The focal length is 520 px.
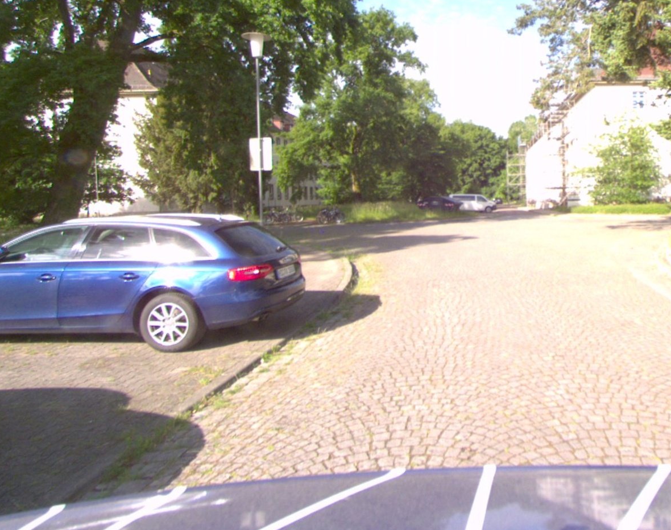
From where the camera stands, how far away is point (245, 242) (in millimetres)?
6781

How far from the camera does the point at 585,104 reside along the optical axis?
45534 millimetres

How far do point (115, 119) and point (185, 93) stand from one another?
8.44 feet

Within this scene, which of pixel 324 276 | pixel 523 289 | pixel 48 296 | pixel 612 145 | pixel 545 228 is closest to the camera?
pixel 48 296

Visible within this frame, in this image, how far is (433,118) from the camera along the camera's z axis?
76.6 meters

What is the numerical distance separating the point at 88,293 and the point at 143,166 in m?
40.3

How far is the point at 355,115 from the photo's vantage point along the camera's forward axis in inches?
2066

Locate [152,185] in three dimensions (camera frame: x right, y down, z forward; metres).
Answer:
(-12.73, -6.12, 44.00)

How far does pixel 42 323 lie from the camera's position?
6599mm

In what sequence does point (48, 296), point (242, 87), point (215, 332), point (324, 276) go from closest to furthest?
point (215, 332) < point (48, 296) < point (324, 276) < point (242, 87)

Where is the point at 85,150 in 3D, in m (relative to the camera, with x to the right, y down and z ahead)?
(-8.90, -4.44, 22.90)

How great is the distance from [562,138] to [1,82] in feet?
171

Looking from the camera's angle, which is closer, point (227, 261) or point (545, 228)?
point (227, 261)

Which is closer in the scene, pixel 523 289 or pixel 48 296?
pixel 48 296

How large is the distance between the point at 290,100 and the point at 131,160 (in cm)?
2738

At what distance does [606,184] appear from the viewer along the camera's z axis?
37.6 meters

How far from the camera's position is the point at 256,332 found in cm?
632

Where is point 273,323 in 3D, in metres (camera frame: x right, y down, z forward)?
(-0.60, 0.64, 6.43)

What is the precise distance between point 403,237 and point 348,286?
12240mm

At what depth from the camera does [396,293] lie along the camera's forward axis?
9.67 meters

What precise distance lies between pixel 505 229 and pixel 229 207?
31.1m

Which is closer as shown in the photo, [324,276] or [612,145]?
[324,276]

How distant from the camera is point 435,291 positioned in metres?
9.35
